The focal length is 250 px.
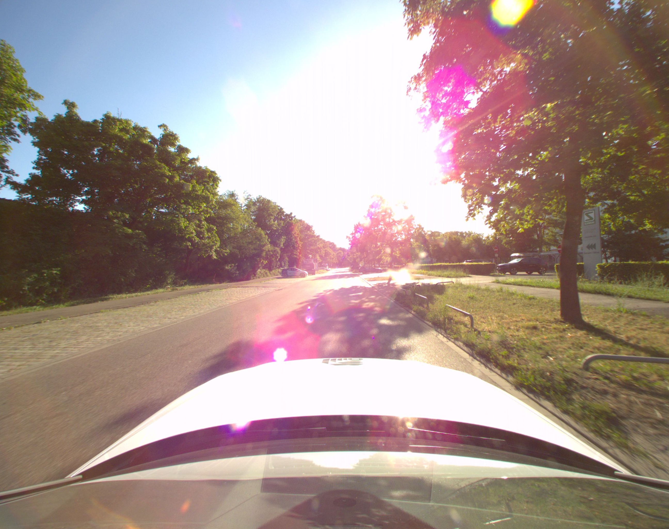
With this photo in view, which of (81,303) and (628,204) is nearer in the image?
(81,303)

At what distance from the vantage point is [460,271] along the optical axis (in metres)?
24.3

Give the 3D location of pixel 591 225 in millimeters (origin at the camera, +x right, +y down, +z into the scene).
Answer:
(14306, -2072, 14173)

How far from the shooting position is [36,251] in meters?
11.4

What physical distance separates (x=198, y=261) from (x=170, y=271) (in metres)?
11.0

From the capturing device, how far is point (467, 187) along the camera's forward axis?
18.7 ft

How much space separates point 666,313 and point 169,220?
72.5ft

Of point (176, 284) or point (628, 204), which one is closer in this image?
point (628, 204)

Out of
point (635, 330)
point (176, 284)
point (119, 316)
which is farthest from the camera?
point (176, 284)

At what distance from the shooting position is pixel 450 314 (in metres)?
6.59

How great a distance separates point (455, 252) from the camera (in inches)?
2711

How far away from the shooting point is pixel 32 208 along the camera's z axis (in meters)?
12.9

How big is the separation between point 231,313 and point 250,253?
24248 millimetres

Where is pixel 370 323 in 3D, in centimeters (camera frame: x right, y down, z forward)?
(83, 159, 665)

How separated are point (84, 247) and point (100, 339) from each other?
10060 mm

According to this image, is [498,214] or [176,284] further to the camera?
[176,284]

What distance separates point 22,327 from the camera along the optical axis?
7516 millimetres

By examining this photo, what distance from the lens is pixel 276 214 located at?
57809 mm

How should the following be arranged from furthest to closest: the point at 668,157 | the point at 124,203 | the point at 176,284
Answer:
the point at 176,284
the point at 124,203
the point at 668,157

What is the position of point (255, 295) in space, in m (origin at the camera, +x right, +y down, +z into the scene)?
(-5.08, 1.97, 15.27)

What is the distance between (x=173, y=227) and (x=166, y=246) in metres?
13.7

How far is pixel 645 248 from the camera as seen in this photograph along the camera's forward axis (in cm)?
2412

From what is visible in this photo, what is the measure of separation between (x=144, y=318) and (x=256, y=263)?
2651 cm
